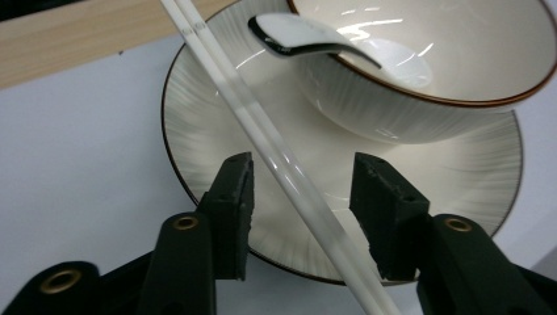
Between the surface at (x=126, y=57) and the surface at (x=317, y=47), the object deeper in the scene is the surface at (x=126, y=57).
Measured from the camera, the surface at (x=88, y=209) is 0.145 m away.
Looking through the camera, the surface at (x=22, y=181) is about 0.150 m away.
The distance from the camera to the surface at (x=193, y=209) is 0.148 m.
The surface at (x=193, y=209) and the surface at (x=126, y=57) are 0.119 m apart.
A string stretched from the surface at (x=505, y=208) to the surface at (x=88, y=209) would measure 0.199 m.
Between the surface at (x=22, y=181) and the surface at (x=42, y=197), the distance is 0.016 m.
